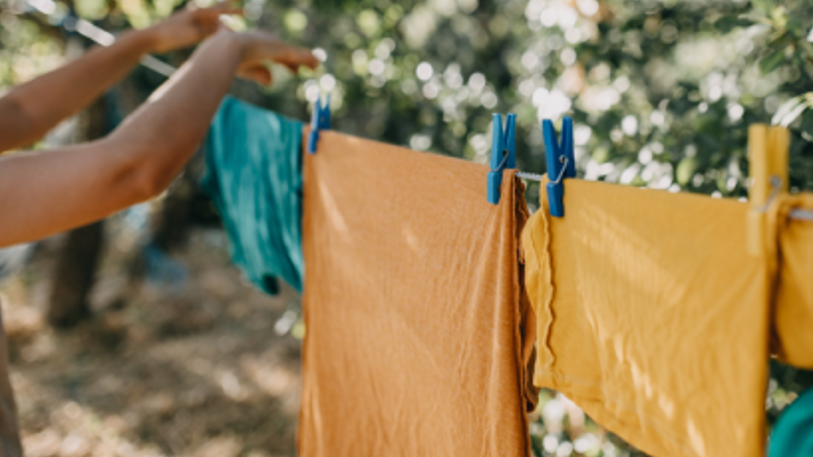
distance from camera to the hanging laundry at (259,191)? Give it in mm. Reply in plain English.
That's 860 mm.

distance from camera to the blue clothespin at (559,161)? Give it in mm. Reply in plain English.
That's 523 mm.

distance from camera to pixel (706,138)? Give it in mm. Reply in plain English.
That's 782 mm.

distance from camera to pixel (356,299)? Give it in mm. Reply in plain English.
That's 718 mm.

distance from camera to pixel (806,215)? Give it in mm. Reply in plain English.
That's 404 mm.

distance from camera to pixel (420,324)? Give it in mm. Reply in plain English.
That's 646 mm.

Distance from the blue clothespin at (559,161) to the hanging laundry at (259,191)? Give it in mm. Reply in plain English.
Looks like 474 mm.

